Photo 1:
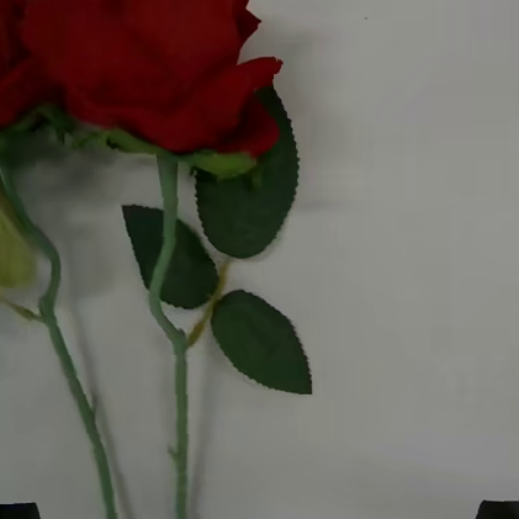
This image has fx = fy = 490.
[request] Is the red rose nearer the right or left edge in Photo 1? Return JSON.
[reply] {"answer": "left"}
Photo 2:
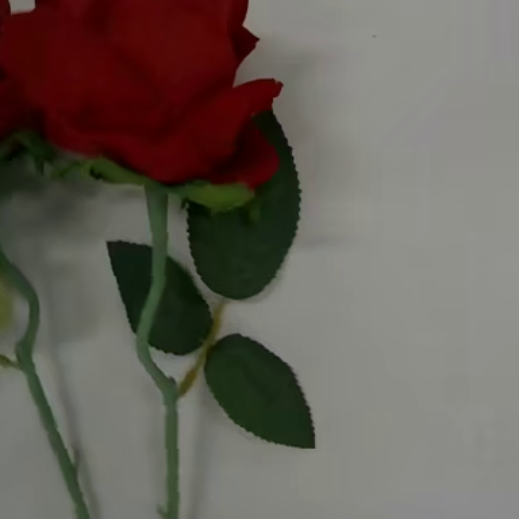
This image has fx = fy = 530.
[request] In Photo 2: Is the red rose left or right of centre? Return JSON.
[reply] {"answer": "left"}
